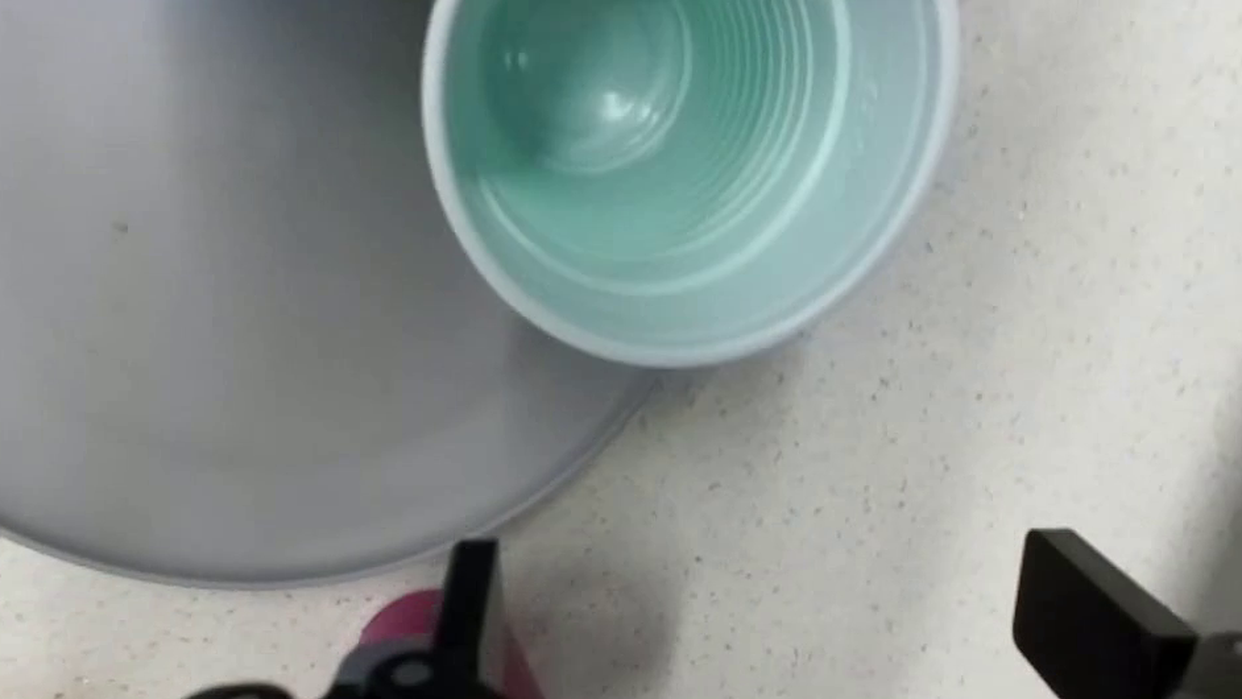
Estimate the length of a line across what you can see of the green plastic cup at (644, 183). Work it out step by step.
Physical size ~ 9.0 cm
Edge pixels: (435, 183), (927, 183)
Size in the image = 927 - 435 = 492 px
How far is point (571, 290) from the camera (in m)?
0.188
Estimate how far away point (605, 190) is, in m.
0.264
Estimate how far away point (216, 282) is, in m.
0.270
